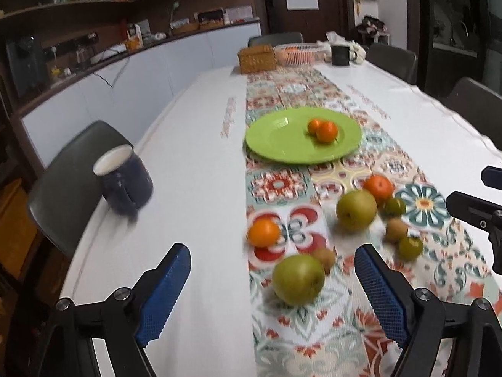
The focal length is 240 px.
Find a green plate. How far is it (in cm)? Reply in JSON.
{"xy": [278, 136], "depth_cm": 45.3}
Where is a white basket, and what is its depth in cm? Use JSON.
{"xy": [299, 53], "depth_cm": 93.1}
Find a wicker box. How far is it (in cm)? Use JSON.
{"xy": [255, 59], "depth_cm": 89.9}
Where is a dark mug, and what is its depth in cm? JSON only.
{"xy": [121, 173], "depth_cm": 29.5}
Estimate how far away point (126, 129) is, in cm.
116.4
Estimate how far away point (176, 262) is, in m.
0.095
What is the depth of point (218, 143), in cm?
47.4
